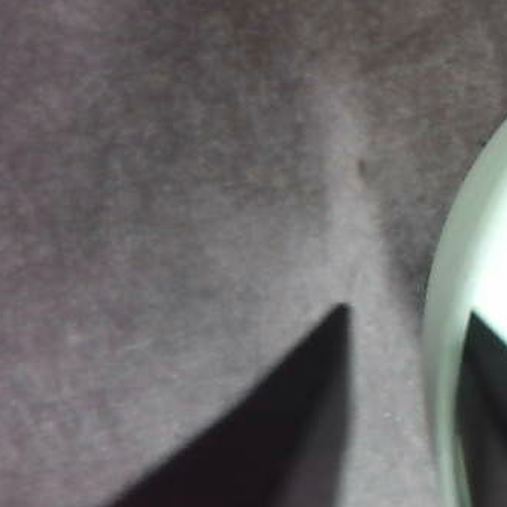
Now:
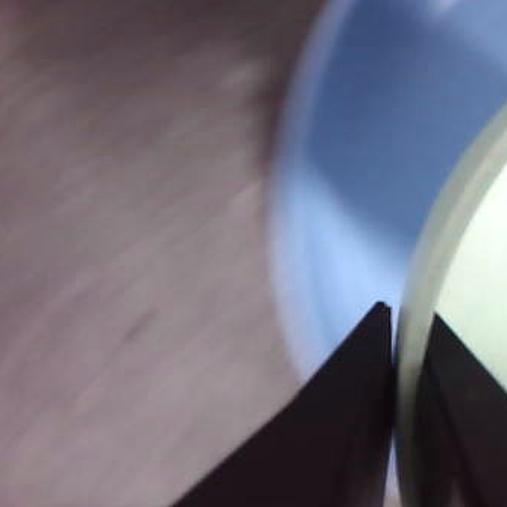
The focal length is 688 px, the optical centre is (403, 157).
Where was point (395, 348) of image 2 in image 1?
on the gripper
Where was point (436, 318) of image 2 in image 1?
on the gripper
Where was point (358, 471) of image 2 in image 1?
on the gripper
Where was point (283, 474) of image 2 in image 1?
on the gripper
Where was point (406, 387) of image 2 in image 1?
on the gripper
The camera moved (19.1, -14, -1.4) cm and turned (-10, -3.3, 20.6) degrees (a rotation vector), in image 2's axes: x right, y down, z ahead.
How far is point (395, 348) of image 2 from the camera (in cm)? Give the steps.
In image 1: it moves with the camera, so can't triangulate
Depth by eye: about 10.2 cm
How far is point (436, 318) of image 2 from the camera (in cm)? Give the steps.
In image 1: it moves with the camera, so can't triangulate
Depth by eye: about 11.5 cm
